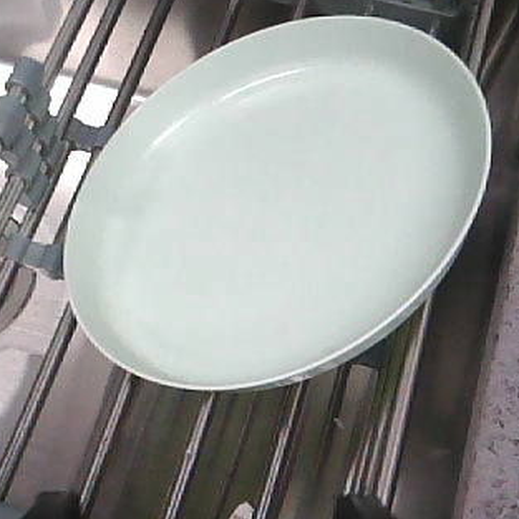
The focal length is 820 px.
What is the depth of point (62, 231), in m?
0.39
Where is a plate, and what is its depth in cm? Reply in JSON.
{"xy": [281, 204], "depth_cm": 35.6}
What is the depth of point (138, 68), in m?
0.42
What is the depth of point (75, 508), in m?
0.11
